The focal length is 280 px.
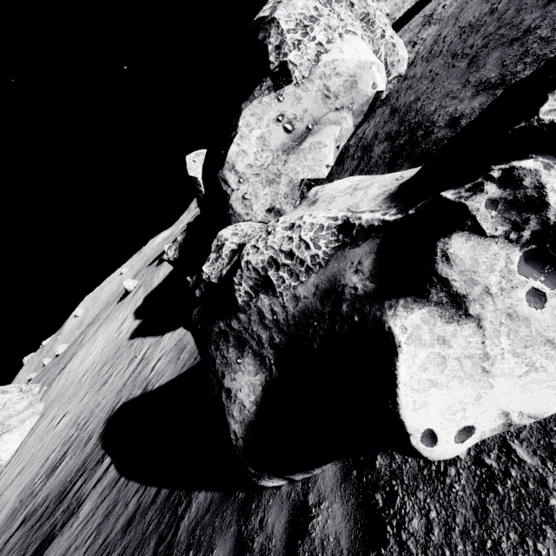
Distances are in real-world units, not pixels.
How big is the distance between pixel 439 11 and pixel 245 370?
89.1 feet

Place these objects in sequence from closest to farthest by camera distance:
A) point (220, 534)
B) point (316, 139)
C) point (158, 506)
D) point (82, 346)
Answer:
point (220, 534) < point (158, 506) < point (316, 139) < point (82, 346)

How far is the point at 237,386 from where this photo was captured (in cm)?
392

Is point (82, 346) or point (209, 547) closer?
point (209, 547)

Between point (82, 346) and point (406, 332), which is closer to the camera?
point (406, 332)

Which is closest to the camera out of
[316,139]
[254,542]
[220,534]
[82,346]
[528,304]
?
[528,304]

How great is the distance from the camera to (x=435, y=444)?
2047mm

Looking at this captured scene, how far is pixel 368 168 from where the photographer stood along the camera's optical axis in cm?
1067

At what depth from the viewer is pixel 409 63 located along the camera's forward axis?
1631cm

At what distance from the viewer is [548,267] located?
194 centimetres

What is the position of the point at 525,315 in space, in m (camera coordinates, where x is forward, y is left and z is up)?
(1.94, -1.72, -0.26)

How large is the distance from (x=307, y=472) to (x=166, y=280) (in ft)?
116

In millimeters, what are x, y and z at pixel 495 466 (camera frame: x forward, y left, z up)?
(2262, -1771, -1530)

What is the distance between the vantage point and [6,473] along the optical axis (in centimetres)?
2675

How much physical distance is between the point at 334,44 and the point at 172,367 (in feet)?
62.0

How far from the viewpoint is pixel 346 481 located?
3.19 metres

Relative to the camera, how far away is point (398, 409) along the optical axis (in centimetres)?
205

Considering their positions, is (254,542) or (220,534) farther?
(220,534)

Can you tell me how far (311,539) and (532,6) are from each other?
45.4 feet

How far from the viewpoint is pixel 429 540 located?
226 cm

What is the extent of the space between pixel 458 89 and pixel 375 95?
5.67 meters

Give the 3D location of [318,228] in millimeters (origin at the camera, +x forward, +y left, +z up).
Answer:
(3271, -475, 588)

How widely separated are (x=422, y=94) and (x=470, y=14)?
6412 millimetres
